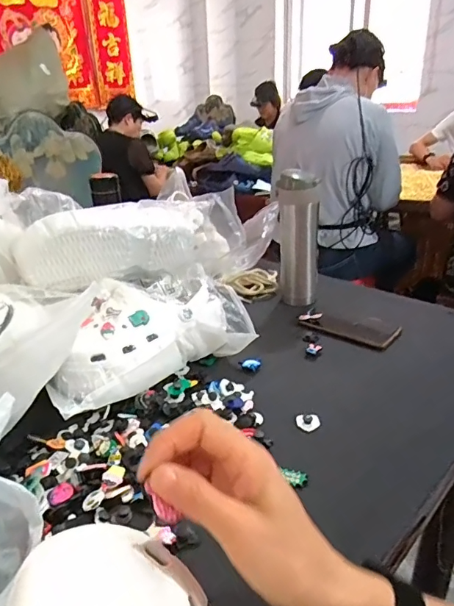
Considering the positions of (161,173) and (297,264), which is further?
(161,173)

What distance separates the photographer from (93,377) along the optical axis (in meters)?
0.53

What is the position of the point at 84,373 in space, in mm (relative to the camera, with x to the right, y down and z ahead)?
(-166, 83, 533)

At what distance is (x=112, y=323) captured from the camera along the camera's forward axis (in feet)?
1.91

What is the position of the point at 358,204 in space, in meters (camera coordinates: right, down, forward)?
(0.417, -0.312, 1.457)

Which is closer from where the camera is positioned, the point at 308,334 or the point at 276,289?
the point at 308,334

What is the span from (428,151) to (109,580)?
2.81 meters

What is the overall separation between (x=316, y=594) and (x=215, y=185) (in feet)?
7.53

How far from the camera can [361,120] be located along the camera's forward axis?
1350 millimetres

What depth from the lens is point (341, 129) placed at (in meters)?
1.37

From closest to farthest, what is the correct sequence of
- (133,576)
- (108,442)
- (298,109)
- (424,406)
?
(133,576), (108,442), (424,406), (298,109)

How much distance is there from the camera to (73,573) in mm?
254

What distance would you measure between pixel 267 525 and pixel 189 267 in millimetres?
529

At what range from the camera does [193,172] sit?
2.70 m

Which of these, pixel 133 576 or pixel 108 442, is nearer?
pixel 133 576

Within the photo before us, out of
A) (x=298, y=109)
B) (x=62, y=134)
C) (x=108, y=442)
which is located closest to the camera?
(x=108, y=442)

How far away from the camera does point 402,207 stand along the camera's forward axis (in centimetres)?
187.7

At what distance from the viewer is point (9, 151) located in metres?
1.45

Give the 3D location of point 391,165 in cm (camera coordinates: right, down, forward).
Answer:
(52.1, -43.3, 144.5)

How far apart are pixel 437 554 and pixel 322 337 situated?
487 millimetres

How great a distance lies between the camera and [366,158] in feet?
4.47

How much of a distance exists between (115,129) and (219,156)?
68.3cm

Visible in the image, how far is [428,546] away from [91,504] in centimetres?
68.7
